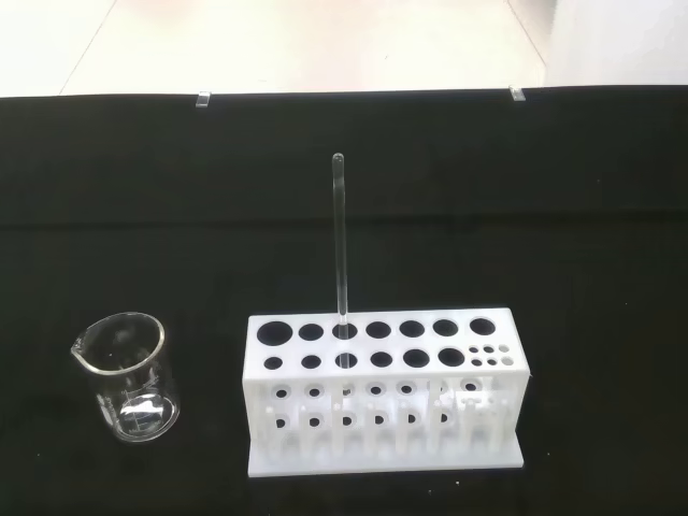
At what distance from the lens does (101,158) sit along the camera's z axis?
916 mm

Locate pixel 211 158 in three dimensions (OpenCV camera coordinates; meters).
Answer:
(-0.189, -0.140, 0.917)

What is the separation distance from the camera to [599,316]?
69.0 cm

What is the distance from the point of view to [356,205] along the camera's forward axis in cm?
83.6

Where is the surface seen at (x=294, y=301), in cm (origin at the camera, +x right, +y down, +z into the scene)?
(-5.7, 4.6, 70.5)

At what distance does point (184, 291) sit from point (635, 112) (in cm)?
73.8

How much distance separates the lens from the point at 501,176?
0.885m

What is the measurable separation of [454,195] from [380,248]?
0.148m

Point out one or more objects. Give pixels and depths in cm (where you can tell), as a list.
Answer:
- white test tube rack (383,392): 53.5 cm
- glass rod (339,247)
- clear beaker (127,376)

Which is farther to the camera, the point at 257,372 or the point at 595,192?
the point at 595,192

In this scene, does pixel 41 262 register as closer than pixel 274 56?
Yes

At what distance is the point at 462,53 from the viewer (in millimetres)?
2800

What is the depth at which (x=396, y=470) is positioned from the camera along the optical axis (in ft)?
1.810

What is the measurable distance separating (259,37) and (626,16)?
182.1 centimetres

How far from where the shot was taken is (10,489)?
1.774ft

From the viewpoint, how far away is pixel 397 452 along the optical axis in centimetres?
55.6

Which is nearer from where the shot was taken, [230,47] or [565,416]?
[565,416]

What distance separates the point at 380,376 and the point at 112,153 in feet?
1.937
